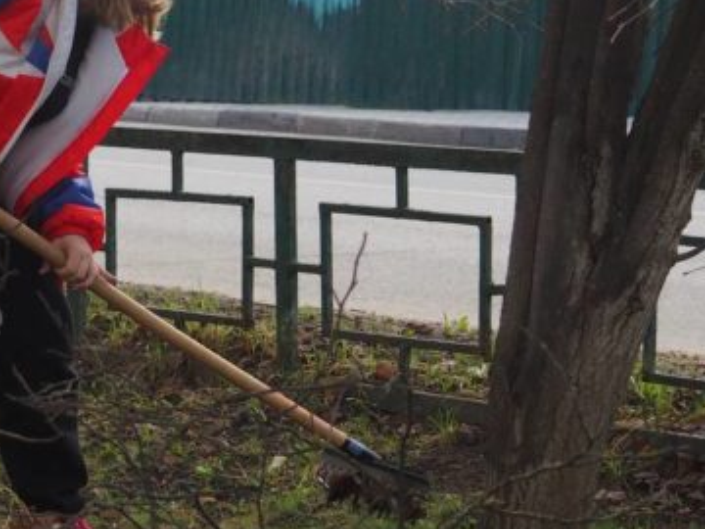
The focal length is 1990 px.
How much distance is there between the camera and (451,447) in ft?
17.2

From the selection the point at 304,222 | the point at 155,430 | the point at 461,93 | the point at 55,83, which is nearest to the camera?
the point at 55,83

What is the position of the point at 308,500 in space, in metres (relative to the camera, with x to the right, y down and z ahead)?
(-0.10, 0.55, 4.66)

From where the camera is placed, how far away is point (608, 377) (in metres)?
3.86

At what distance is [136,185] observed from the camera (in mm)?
12960

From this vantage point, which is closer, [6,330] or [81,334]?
[6,330]

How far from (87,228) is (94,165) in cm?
948

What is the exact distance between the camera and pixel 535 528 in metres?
3.95

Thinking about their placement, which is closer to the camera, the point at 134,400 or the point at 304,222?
the point at 134,400

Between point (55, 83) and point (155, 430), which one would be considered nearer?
point (55, 83)

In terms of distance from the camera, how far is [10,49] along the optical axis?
12.1 ft

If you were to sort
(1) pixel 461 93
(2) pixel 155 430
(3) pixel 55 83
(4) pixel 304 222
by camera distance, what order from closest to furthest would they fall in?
(3) pixel 55 83 → (2) pixel 155 430 → (4) pixel 304 222 → (1) pixel 461 93

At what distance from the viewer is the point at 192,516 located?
441cm

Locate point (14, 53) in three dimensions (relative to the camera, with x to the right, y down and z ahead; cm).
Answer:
(-63, -40, 370)

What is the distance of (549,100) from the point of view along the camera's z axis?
392cm

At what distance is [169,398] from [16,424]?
1.61 metres

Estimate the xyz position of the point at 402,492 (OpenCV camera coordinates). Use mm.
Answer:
(57, 262, 2301)

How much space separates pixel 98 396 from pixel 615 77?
2.04m

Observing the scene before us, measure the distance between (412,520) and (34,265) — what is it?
1068mm

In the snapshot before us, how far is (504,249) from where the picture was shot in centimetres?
998

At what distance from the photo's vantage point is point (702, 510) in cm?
470

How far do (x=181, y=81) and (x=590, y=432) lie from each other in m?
16.7

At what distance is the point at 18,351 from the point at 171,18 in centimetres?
1650
